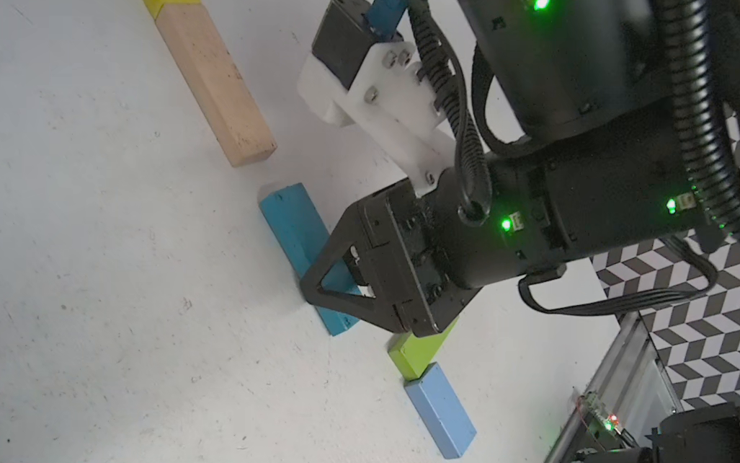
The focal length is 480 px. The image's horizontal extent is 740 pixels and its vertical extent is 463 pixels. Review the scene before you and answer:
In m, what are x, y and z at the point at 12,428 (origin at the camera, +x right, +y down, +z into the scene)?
(-0.143, 0.074, 0.175)

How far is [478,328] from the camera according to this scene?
422mm

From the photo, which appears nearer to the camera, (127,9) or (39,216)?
(39,216)

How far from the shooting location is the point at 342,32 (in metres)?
0.240

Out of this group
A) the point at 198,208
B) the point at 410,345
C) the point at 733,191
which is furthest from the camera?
the point at 410,345

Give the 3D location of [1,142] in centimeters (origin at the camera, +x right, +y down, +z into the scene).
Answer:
(-16.6, -3.6, 21.6)

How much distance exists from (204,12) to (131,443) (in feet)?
0.790

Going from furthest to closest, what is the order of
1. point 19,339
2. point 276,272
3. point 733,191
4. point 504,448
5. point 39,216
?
point 504,448, point 276,272, point 39,216, point 19,339, point 733,191

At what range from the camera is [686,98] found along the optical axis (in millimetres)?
146

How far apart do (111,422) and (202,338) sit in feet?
0.194

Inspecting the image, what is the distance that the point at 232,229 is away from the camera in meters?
0.284

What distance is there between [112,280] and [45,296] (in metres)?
0.029

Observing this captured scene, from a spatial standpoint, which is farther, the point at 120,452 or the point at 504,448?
the point at 504,448

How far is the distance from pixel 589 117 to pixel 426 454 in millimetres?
237

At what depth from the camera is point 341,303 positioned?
0.882 feet

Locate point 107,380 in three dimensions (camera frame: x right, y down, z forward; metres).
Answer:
(-0.120, 0.064, 0.206)

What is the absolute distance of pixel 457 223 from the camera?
8.96 inches

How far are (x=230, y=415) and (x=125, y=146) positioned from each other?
5.67 inches

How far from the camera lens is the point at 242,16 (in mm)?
360

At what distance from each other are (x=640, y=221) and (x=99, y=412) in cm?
23.4

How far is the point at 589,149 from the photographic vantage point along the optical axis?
0.190 m

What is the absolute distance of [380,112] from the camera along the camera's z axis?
24.6 cm

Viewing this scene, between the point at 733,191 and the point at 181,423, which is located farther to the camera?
the point at 181,423
